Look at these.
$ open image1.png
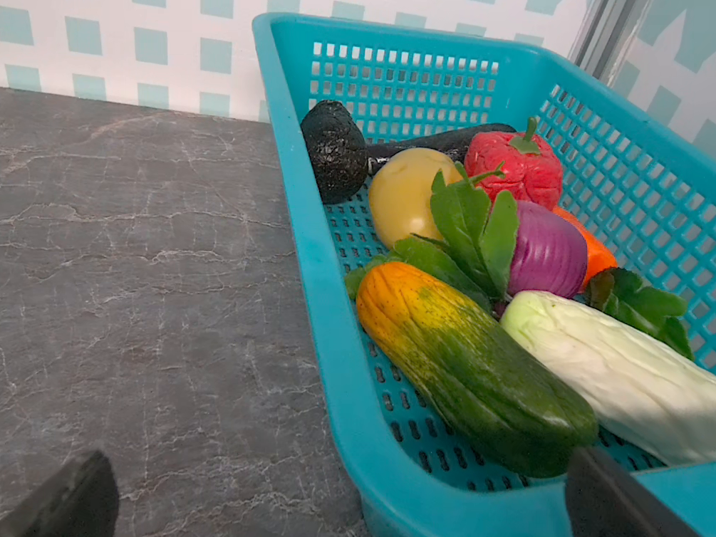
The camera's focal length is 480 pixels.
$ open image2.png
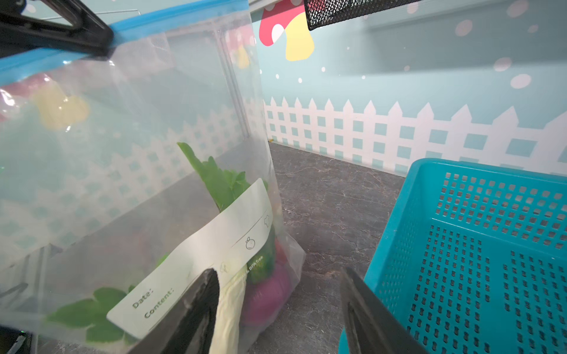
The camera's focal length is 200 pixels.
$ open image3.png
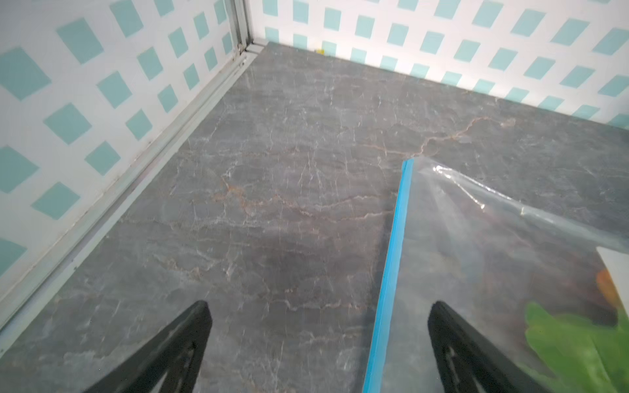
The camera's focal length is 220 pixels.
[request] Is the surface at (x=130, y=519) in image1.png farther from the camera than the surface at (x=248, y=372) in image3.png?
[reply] yes
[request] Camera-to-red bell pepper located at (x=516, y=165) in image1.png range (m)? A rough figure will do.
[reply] approx. 0.32 m
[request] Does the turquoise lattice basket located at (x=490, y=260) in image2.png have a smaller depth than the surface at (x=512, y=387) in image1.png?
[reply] no
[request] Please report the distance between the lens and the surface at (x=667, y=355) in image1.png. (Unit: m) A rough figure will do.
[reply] approx. 0.25 m
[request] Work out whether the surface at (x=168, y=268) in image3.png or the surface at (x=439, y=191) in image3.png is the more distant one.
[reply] the surface at (x=439, y=191) in image3.png
